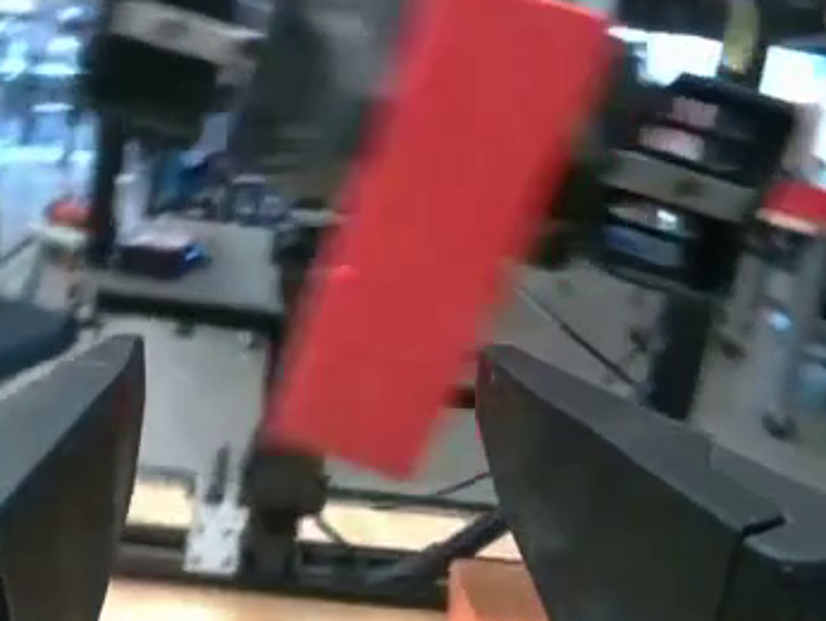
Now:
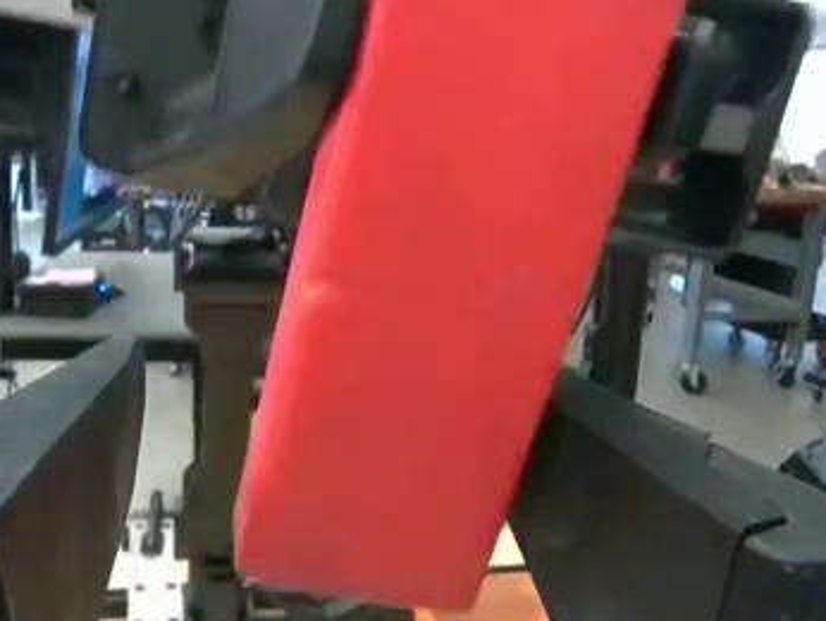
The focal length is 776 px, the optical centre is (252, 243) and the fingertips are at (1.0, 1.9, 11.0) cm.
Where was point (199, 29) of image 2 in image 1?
[310, 85]
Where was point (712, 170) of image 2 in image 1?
[718, 231]
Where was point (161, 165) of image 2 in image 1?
[277, 172]
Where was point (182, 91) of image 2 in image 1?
[295, 126]
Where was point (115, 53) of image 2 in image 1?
[261, 88]
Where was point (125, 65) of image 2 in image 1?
[263, 102]
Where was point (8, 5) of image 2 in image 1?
[186, 44]
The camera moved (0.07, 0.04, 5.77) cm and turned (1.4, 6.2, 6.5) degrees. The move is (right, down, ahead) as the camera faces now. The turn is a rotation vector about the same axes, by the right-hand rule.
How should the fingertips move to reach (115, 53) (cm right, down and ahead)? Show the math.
Same point in image 1: (261, 88)
Lens distortion: small
With the camera's turn undone = (261, 88) rotated by (-1.4, -6.2, -6.5) degrees = (161, 112)
Parallax in y = 112 - 53 = 59 px
Pixels from centre = 112 - 243 = -131 px
Depth = (focal length * move down - pixels from centre * move ahead) / parallax = (776 * 0.04 - (-131) * 5.77) / 59 = (31.04 - (-755.87)) / 59 = 786.91 / 59 = 13.3 cm
Right of the camera = (x - centre x) * depth / focal length = (115 - 252) * 13.3 / 776 = -2.3 cm
Down from the camera = (y - centre y) * depth / focal length = (53 - 243) * 13.3 / 776 = -3.3 cm
From the fingertips = (right, down, depth) - fingertips = (-2.3, -3.3, 13.3) - (1.0, 1.9, 11.0) = (-3.3, -5.2, 2.3) cm
Between the fingers? no
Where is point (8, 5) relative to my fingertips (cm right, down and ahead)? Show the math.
Same point in image 1: (186, 44)
Lens distortion: small
With the camera's turn undone = (186, 44) rotated by (-1.4, -6.2, -6.5) degrees = (80, 75)
Parallax in x = 80 - 8 = 72 px
Pixels from centre = 80 - 252 = -172 px
Depth = (focal length * move right - pixels from centre * move ahead) / parallax = (776 * 0.07 - (-172) * 5.77) / 72 = (54.32 - (-992.44)) / 72 = 1046.76 / 72 = 14.5 cm
Right of the camera = (x - centre x) * depth / focal length = (8 - 252) * 14.5 / 776 = -4.6 cm
Down from the camera = (y - centre y) * depth / focal length = (5 - 243) * 14.5 / 776 = -4.4 cm
From the fingertips = (right, down, depth) - fingertips = (-4.6, -4.4, 14.5) - (1.0, 1.9, 11.0) = (-5.6, -6.3, 3.5) cm
Between the fingers? no
